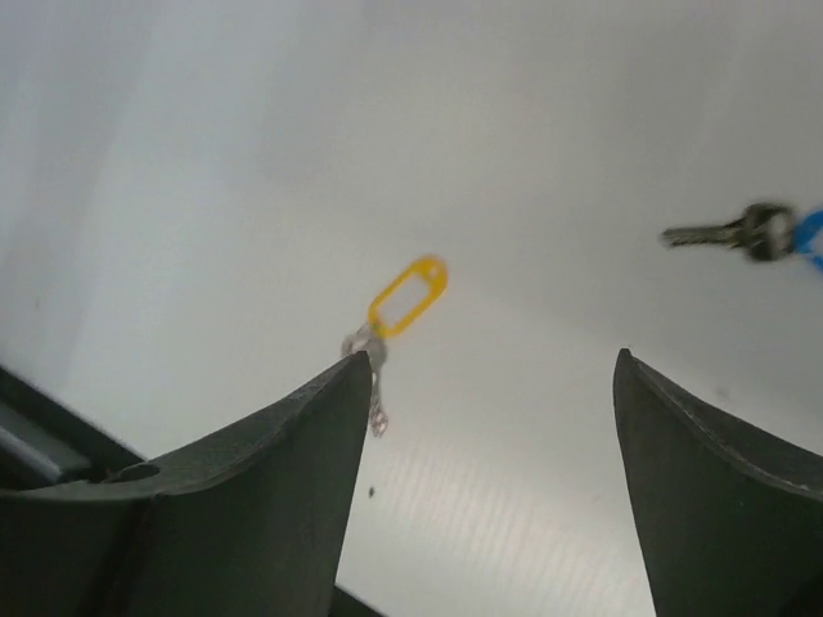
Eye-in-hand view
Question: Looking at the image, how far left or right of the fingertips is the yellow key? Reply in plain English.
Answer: To be in line with the yellow key, the fingertips should slide 1.5 inches to the left.

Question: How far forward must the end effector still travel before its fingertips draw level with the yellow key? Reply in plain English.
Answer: Looking down the gripper's axis, the fingertips are behind the yellow key by 4.1 inches.

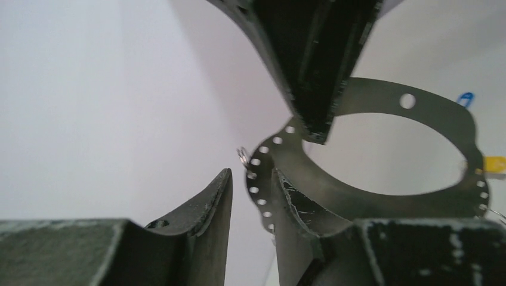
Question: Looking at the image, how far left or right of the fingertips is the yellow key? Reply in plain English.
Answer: To be in line with the yellow key, the fingertips should slide 12.7 inches to the right.

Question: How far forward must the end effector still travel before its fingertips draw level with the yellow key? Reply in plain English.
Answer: Looking down the gripper's axis, the fingertips are behind the yellow key by 4.4 inches.

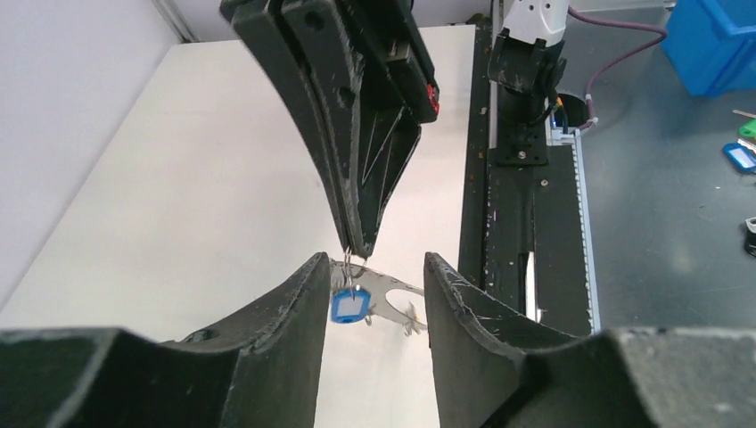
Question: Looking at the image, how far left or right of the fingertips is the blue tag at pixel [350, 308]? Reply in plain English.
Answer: To be in line with the blue tag at pixel [350, 308], the fingertips should slide 0.6 inches to the left.

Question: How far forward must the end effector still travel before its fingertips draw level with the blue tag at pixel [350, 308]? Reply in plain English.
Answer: Looking down the gripper's axis, the fingertips are behind the blue tag at pixel [350, 308] by 0.7 inches.

